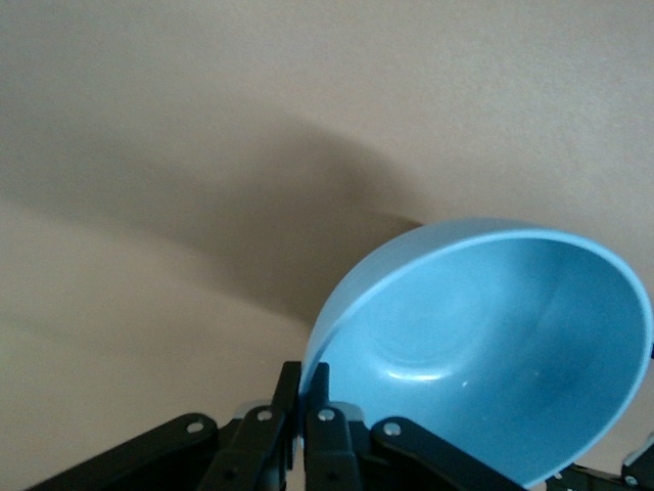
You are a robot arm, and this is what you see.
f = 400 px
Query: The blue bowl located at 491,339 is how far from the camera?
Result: 19.0 cm, roughly.
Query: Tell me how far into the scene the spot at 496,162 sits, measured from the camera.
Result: Roughly 24.8 cm from the viewpoint.
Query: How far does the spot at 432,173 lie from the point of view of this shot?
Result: 25.2 cm from the camera.
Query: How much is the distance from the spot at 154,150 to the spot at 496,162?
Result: ~21.6 cm
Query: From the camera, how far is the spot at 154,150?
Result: It's 24.9 cm away.
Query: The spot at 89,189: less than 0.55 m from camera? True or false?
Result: true
